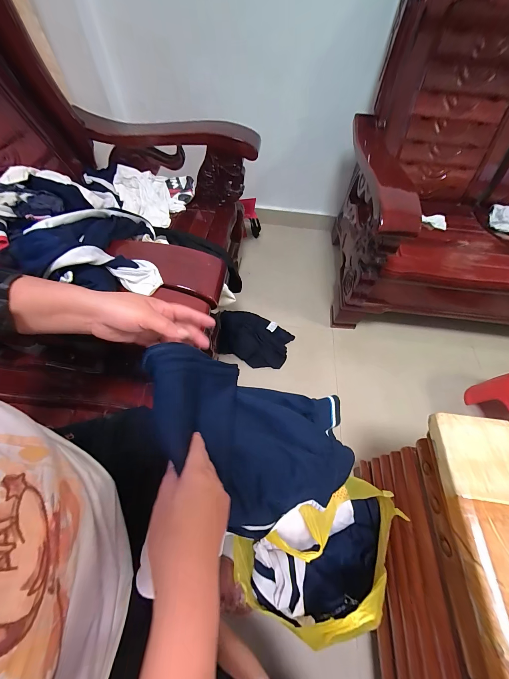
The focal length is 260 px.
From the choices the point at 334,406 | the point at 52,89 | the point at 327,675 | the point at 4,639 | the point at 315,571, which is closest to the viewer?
the point at 4,639

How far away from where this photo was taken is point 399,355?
103.2 centimetres

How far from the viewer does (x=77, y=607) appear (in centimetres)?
23.2

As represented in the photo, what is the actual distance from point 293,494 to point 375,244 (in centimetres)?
69.3

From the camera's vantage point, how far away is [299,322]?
3.530 feet

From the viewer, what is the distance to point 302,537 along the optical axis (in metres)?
0.526

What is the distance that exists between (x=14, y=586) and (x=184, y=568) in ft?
0.354

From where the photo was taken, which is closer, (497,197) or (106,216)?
(106,216)

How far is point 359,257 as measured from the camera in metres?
0.874

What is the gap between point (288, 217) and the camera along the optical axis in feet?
4.606

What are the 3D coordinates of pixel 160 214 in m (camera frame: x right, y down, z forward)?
(-0.337, -0.448, 0.920)

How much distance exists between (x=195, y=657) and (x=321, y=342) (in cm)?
96.3

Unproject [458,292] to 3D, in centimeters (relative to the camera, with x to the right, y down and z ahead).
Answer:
(68.5, -15.9, 85.9)

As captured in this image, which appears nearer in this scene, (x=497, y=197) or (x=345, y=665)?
(x=345, y=665)

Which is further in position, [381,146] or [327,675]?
[381,146]

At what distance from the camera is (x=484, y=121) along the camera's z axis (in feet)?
2.966

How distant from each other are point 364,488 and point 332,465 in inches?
9.27

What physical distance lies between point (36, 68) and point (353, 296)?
115.7cm

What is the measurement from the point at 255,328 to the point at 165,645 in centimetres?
90.8

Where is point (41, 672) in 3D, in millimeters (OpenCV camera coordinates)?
(-136, 212, 163)

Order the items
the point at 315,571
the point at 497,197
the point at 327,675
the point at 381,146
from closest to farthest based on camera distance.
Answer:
the point at 315,571, the point at 327,675, the point at 381,146, the point at 497,197

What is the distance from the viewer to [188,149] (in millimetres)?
870

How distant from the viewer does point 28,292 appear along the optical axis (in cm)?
28.9
